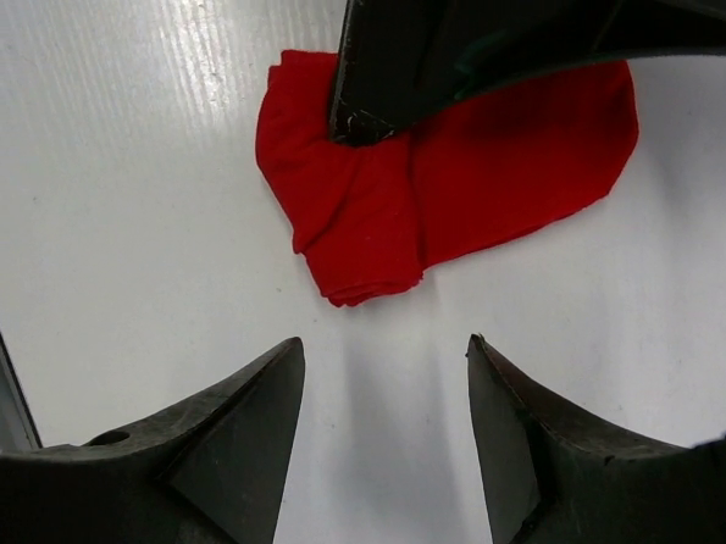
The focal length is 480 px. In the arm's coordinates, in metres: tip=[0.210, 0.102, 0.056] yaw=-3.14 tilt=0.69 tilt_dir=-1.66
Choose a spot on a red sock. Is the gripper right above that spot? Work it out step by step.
Red sock: pixel (527, 153)
Going straight down, the gripper lands at: (378, 311)
Offset right in the picture ≈ 0.056 m
Offset up in the picture ≈ 0.064 m
Picture right, in the arm's axes = (cos(yaw), sin(yaw)) = (cos(-3.14), sin(-3.14)) = (-1.000, -0.002)
Picture up, in the arm's axes = (-sin(yaw), cos(yaw)) = (0.002, -1.000)
Move = offset right · picture right + offset up · picture up = 0.056 · (-1.000, -0.002) + 0.064 · (0.002, -1.000) = (-0.056, -0.064) m
Goal = tip + move = (0.210, 0.102) + (-0.056, -0.064) = (0.154, 0.038) m
Length of the move = √((-0.056)² + (-0.064)²) = 0.085 m
Lined up (within 0.02 m)? 0.085 ≥ 0.02, so no
